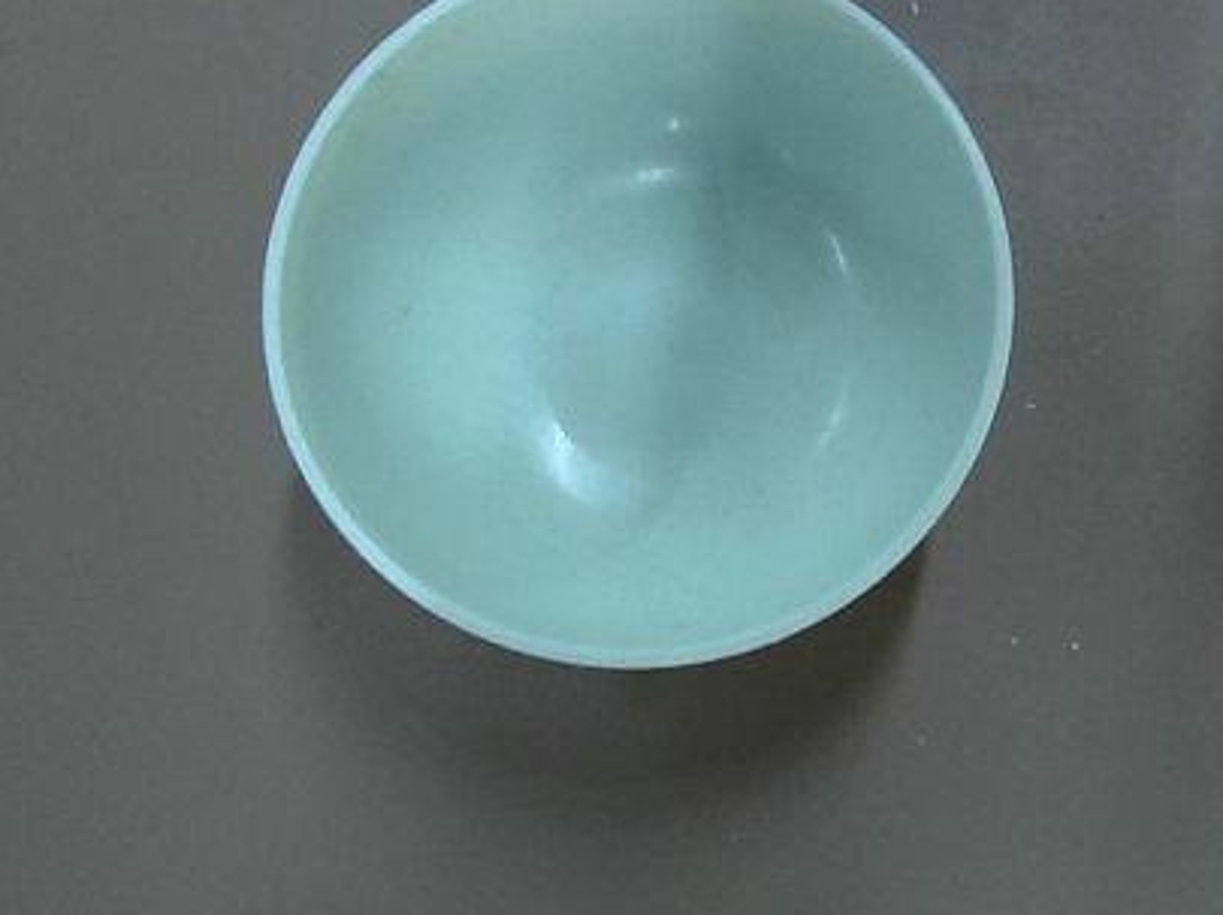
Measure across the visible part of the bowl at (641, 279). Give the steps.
Real span: about 13.4 cm
Opposite edges: (264, 305), (1010, 305)
Span in pixels = 1010 - 264 = 746 px
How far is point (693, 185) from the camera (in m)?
0.306
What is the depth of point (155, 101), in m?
0.313
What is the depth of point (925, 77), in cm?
25.9
